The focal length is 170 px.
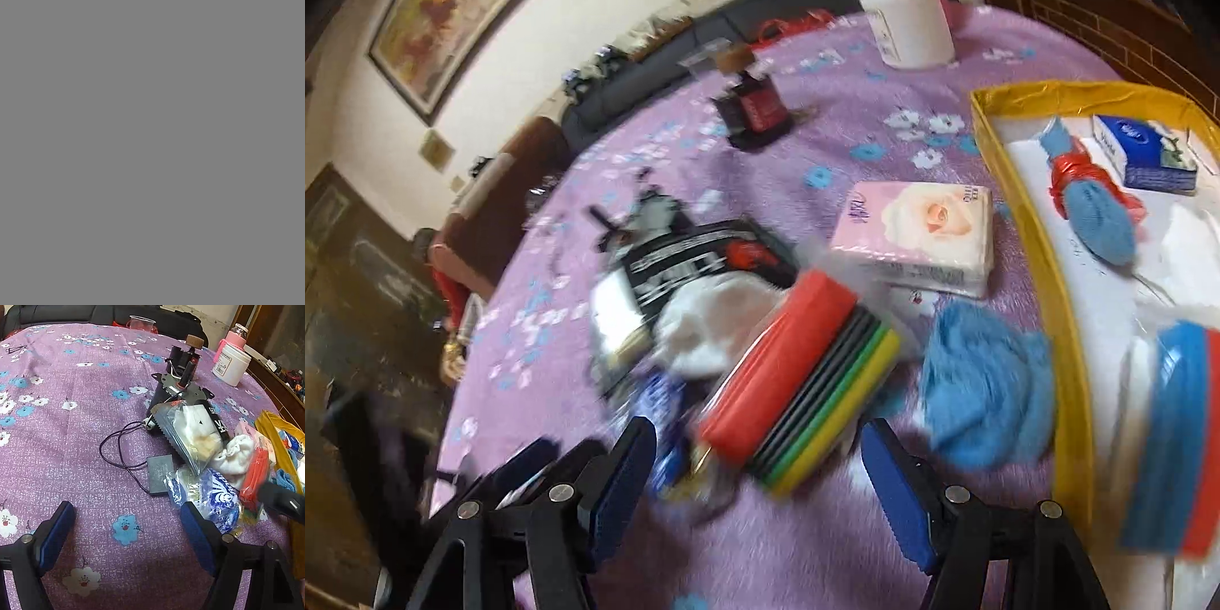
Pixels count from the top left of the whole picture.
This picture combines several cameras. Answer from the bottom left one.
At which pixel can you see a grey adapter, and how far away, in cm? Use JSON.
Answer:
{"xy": [159, 470], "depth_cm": 14.3}

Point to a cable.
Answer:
(180,388)

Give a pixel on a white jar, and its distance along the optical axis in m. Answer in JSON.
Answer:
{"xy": [231, 365], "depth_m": 0.370}

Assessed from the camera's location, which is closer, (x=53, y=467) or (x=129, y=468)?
(x=53, y=467)

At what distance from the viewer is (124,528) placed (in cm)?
11.9

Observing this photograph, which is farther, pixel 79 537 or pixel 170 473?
pixel 170 473

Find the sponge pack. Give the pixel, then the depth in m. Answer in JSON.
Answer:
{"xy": [255, 476], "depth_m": 0.152}

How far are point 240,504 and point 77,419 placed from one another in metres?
0.188

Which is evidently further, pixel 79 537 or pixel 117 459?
pixel 117 459

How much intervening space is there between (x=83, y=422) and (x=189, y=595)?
0.194 metres

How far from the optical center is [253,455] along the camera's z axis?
0.173 m

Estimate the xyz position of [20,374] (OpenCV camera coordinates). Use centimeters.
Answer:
(-19.8, -13.2, 17.9)

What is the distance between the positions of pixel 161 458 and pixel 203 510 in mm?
56

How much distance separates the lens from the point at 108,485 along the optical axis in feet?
0.446

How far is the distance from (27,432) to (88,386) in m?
0.111

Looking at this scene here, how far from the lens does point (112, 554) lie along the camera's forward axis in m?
0.105

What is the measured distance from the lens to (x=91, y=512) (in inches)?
4.65

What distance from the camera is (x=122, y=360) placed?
11.41 inches

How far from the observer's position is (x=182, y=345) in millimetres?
522

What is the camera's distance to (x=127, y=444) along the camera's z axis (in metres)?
0.168

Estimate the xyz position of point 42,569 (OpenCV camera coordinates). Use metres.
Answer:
(-0.046, 0.051, 0.051)
